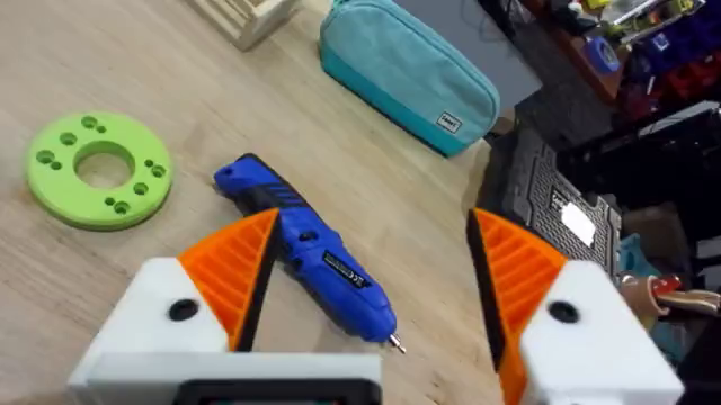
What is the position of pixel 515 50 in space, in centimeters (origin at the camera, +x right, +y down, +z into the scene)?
(49.3, -48.3, 135.1)

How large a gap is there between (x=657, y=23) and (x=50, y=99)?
1607 mm

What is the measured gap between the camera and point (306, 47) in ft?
1.549

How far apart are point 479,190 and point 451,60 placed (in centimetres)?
18.1

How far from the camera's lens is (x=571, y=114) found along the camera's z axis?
2856 millimetres

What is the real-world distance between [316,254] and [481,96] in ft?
0.919

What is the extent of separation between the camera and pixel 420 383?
400mm

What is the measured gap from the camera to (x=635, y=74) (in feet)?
10.847

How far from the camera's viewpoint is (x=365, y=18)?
0.434m

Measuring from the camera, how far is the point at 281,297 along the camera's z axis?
13.92 inches

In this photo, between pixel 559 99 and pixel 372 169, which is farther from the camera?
pixel 559 99

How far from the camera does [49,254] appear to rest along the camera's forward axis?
0.907ft

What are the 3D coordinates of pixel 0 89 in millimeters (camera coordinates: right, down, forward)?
(-261, -77, 294)

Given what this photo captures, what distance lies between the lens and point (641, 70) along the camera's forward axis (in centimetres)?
326.8

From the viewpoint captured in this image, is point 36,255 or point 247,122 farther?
point 247,122

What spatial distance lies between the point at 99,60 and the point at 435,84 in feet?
1.075

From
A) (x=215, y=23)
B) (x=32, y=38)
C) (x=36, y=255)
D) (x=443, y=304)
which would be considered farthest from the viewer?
(x=443, y=304)

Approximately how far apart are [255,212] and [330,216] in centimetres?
8.8

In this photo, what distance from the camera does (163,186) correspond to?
313 mm

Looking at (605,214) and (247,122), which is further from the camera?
(605,214)

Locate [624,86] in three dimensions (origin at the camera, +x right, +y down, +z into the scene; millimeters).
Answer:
(2054, -879, 3255)

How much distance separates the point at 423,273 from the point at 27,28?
0.410 meters

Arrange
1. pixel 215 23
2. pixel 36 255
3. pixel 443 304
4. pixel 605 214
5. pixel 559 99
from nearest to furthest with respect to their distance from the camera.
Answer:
pixel 36 255
pixel 215 23
pixel 443 304
pixel 605 214
pixel 559 99
